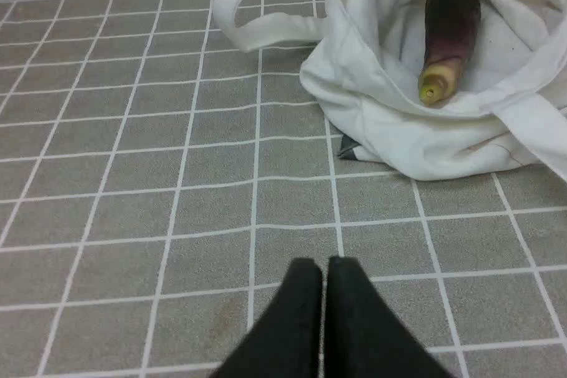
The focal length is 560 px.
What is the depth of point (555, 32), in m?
0.34
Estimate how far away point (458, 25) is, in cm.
38.4
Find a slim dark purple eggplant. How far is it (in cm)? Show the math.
Position in the image: (449, 34)
Opposite edges: (425, 39), (475, 43)
Size in the image = √((475 - 425)² + (43 - 39)²) = 50 px
Actual size ≈ 3.3 cm
Depth = focal length · actual size / size in the image = 560 · 3.3 / 50 = 37.0 cm
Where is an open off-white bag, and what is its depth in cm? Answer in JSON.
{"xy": [458, 141], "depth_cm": 31.1}
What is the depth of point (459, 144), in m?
0.31
